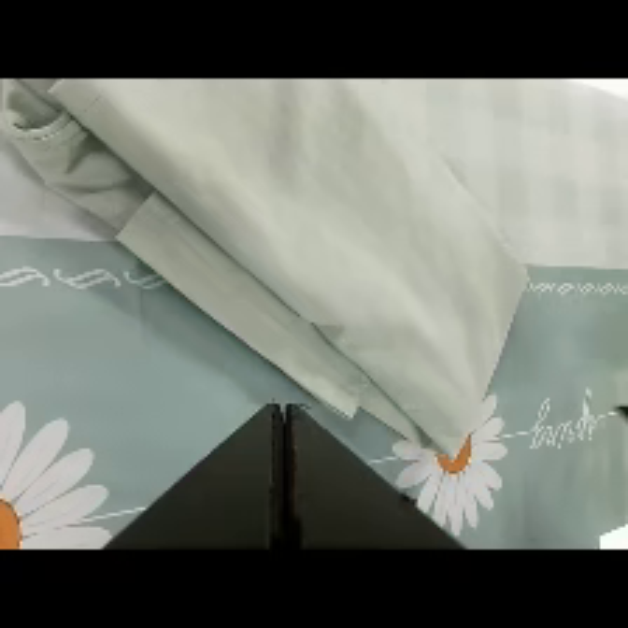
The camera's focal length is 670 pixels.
### Tell me the distance from the viewpoint to the surface at (x=497, y=144). (Unit: mm) Return JSON.
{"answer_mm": 546}

### Does the surface at (x=79, y=119) fall at a range of less than 200 millimetres from the camera? Return JSON.
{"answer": false}

### Say the depth of the surface at (x=186, y=161). (Unit: mm) Return JSON.
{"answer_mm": 365}

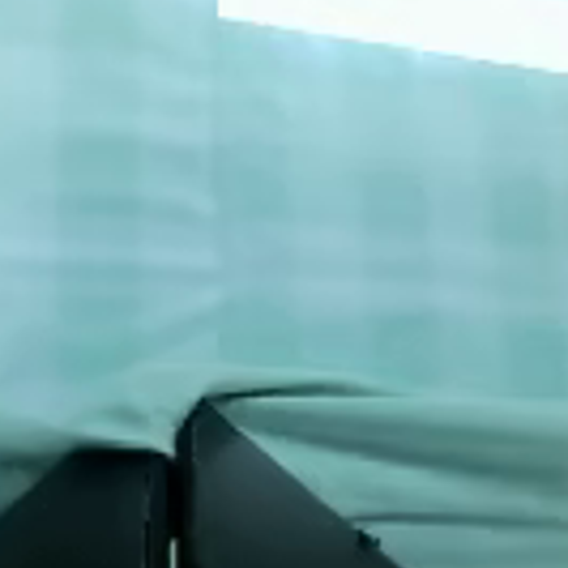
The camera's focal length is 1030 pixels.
### Tell me the distance from the viewpoint to the surface at (x=275, y=292). (Unit: mm) Return JSON.
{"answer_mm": 486}

### Does the surface at (x=279, y=318) fall at a range of less than 300 millimetres from the camera? Return JSON.
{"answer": false}

### Say the depth of the surface at (x=501, y=61). (Unit: mm) Return JSON.
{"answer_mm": 578}

